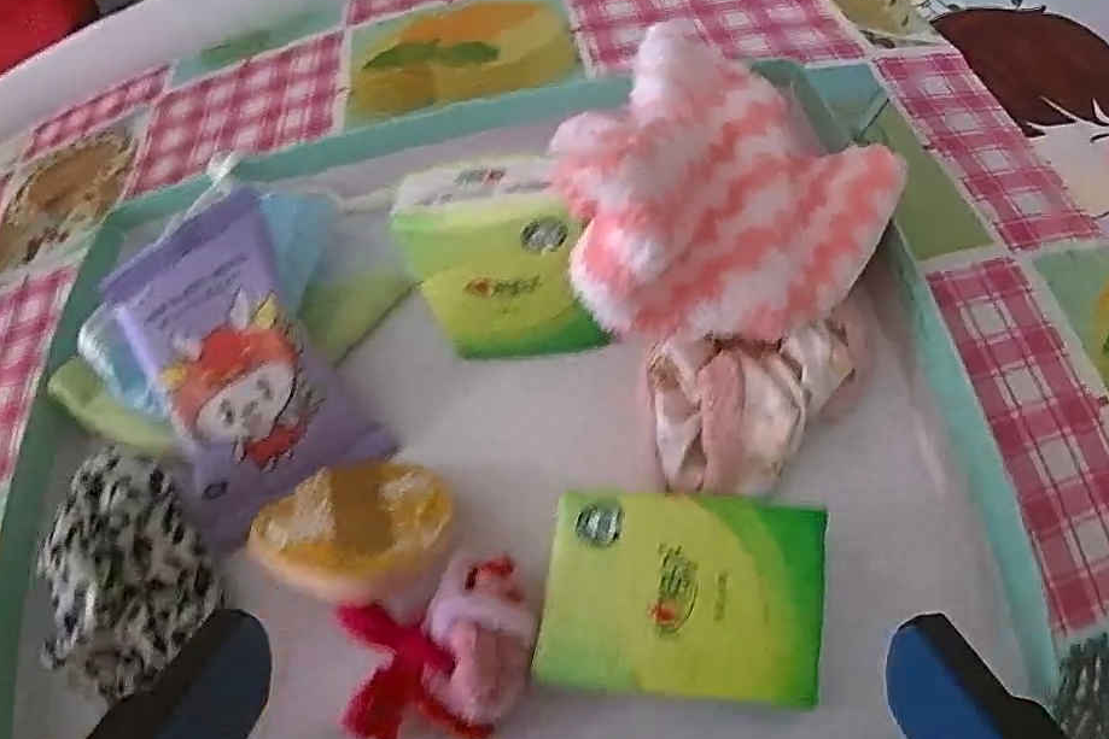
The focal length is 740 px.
Operator: Someone told to hand over the right one of the purple snack pack seen at 260,410 and the green tissue pack seen at 669,594, as seen in this photo, gives the purple snack pack seen at 260,410. Was that wrong?
Robot: yes
Operator: If the black-and-white fluffy scrunchie were slid straight toward the green tissue pack seen at 669,594, would it move right or left across the image?
Robot: right
Operator: Rotate this image 180 degrees: would the purple snack pack seen at 260,410 then appear higher than the green tissue pack seen at 669,594?
Robot: no
Operator: With pixel rows counted downward from the top edge, which has the smaller row number, the purple snack pack seen at 260,410 or the black-and-white fluffy scrunchie?
Robot: the purple snack pack
Operator: If the robot turns its camera a little to the right, does the black-and-white fluffy scrunchie move toward the middle of the view?
Robot: no
